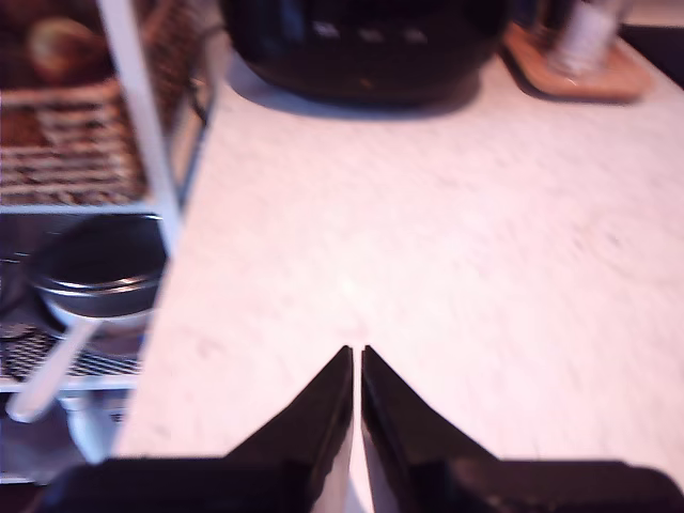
Which has more distance from the camera: the black cooker at (364,49) or the white counter at (428,267)? the black cooker
Checking: how far is the surface at (367,17) from my camera right now in centimetres? Roughly is fine. 33cm
What's the depth to the surface at (139,49) in centimetres? Roughly is fine. 36cm
For this image, determine the depth of the surface at (496,29). Report lengths in centimetres. Roughly is fine. 36cm
please estimate depth for the surface at (452,67)
Report lengths in centimetres. Roughly is fine. 37cm
What is the distance between the black cooker at (364,49) and the white counter at (428,267), measured point to point in centimetres? Roughly is fine. 17cm
